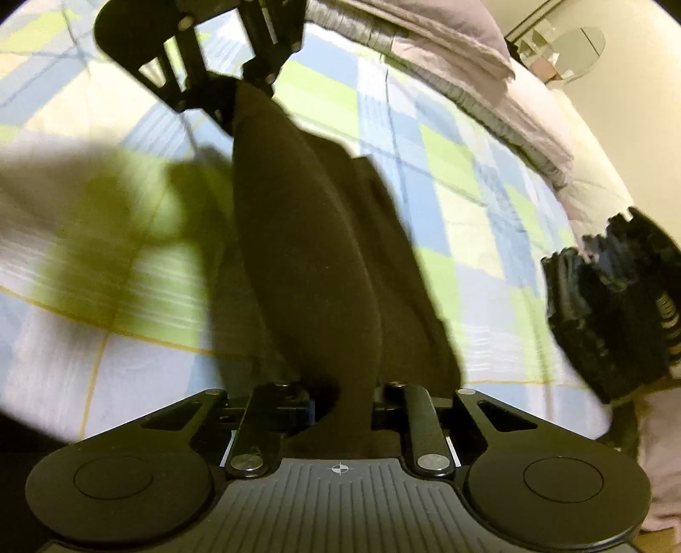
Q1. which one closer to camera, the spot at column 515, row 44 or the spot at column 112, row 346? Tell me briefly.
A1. The spot at column 112, row 346.

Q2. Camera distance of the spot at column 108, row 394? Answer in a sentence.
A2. I'd say 6.5 inches.

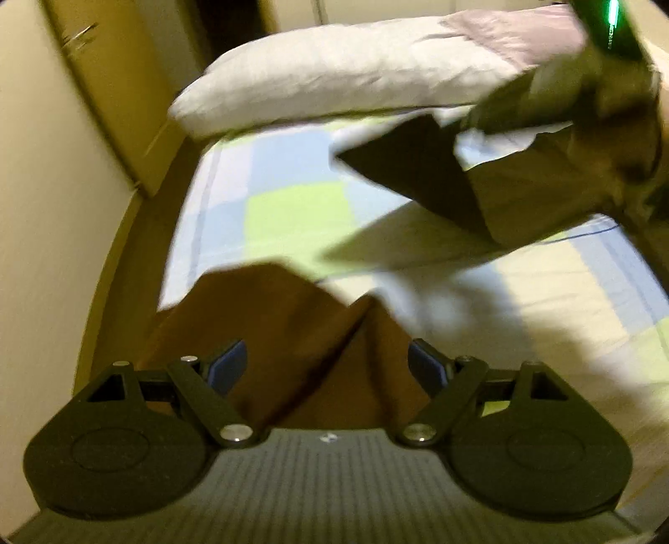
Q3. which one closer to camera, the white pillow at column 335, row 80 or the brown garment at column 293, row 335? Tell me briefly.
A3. The brown garment.

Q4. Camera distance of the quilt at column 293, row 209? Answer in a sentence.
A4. I'd say 16.2 inches.

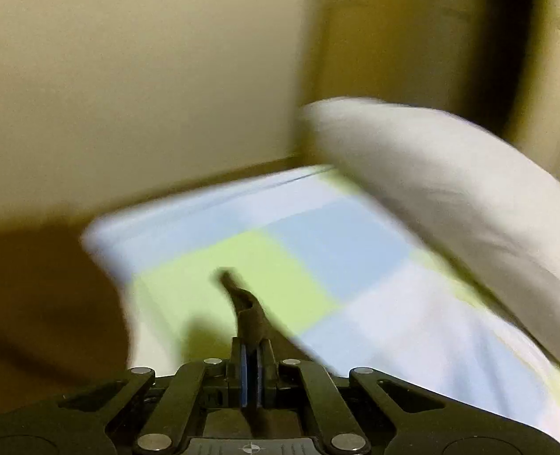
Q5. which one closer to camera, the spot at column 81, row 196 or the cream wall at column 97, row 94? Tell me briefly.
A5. The cream wall at column 97, row 94.

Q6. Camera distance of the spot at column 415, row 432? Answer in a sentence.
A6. I'd say 2.2 inches.

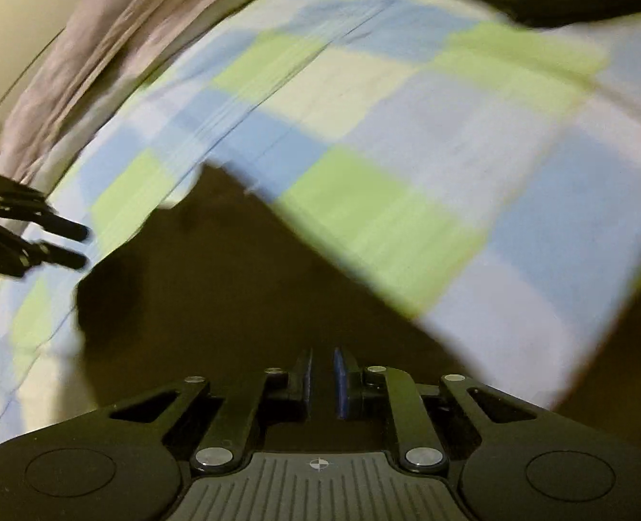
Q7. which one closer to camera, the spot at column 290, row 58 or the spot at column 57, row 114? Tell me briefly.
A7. The spot at column 290, row 58.

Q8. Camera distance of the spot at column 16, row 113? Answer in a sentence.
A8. I'd say 22.1 inches.

